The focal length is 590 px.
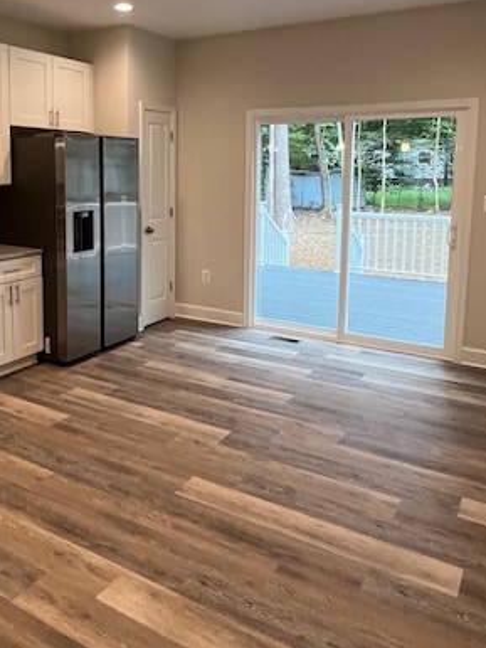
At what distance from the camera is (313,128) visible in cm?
507

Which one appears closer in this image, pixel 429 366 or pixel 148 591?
pixel 148 591

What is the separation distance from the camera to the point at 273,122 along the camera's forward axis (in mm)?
5077

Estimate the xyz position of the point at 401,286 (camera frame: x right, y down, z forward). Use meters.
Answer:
(1.67, -0.48, 6.60)

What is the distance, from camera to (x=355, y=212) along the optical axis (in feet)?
16.4

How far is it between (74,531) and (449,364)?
3261 millimetres

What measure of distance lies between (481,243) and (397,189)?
85 cm

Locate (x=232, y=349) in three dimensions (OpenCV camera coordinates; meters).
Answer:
(-0.11, 0.16, 4.94)

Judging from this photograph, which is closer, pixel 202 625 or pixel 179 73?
pixel 202 625

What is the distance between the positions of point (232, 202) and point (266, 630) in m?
3.85

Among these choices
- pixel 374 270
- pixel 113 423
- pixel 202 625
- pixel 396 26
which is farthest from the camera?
pixel 374 270

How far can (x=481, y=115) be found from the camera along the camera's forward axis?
171 inches

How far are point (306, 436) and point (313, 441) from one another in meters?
0.06

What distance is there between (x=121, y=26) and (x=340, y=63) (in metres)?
1.85

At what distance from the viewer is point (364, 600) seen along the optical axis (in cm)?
234

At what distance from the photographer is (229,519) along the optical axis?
2718mm

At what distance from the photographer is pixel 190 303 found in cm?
583

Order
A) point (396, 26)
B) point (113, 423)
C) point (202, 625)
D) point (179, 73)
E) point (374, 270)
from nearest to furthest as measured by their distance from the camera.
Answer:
point (202, 625)
point (113, 423)
point (396, 26)
point (179, 73)
point (374, 270)

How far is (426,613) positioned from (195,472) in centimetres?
118

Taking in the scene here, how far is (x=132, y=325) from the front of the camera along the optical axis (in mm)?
5066

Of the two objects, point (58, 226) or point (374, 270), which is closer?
point (58, 226)

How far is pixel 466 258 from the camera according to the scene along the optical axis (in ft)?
15.2

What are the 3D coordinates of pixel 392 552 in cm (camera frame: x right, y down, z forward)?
(57, 87, 260)
